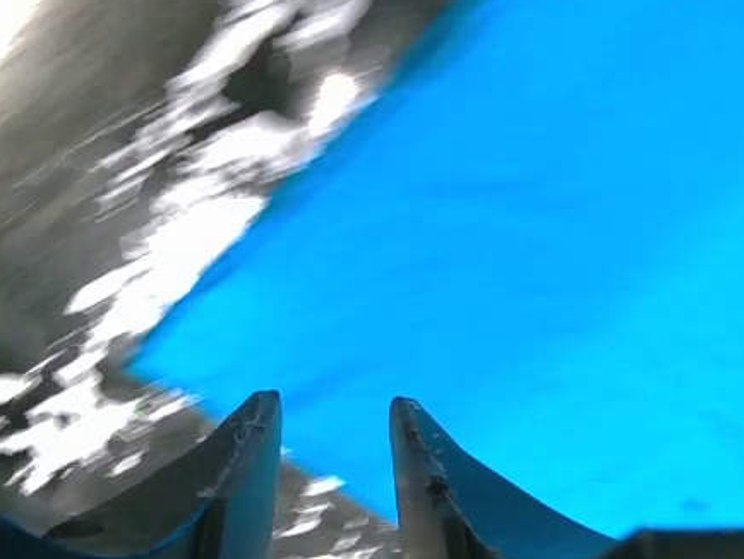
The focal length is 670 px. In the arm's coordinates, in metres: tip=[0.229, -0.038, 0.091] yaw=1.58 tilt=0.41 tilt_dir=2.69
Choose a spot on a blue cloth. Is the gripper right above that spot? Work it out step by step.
Blue cloth: at (599, 237)
Where the gripper would land: (292, 271)
Offset right in the picture ~ 0.105 m
Offset up in the picture ~ 0.007 m
Picture right, in the arm's axes = (cos(yaw), sin(yaw)) = (cos(1.58), sin(1.58)) = (-0.009, 1.000)
Picture up, in the arm's axes = (-sin(yaw), cos(yaw)) = (-1.000, -0.009)
Move = offset right * picture right + offset up * picture up = 0.105 * (-0.009, 1.000) + 0.007 * (-1.000, -0.009) = (-0.008, 0.105) m
New position = tip + move = (0.229, -0.038) + (-0.008, 0.105) = (0.221, 0.067) m
Length of the move = sqrt((-0.008)**2 + 0.105**2) = 0.105 m
Lined up (within 0.02 m)? 0.105 >= 0.02, so no
